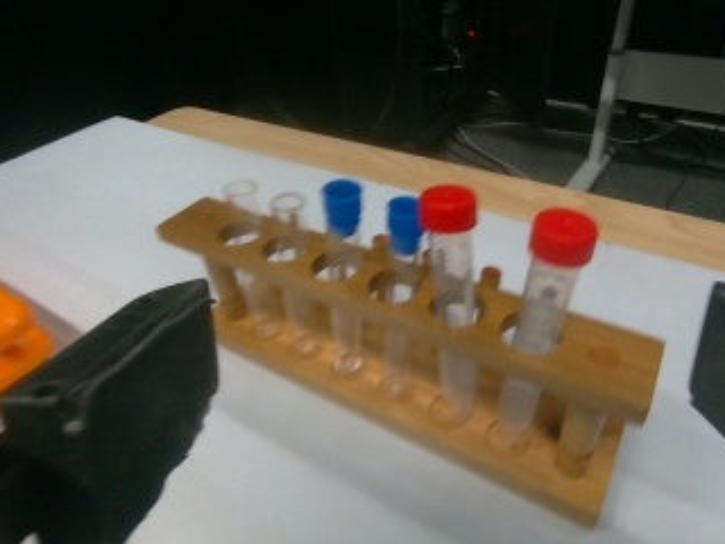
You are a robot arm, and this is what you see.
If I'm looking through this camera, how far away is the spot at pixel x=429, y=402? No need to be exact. 10 inches
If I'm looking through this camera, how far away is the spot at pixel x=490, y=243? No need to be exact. 14 inches
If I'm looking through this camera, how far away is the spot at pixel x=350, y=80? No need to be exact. 62 inches
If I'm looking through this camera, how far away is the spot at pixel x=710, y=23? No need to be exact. 57 inches
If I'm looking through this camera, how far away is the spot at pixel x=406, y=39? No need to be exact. 58 inches
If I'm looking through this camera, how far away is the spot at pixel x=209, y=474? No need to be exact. 10 inches
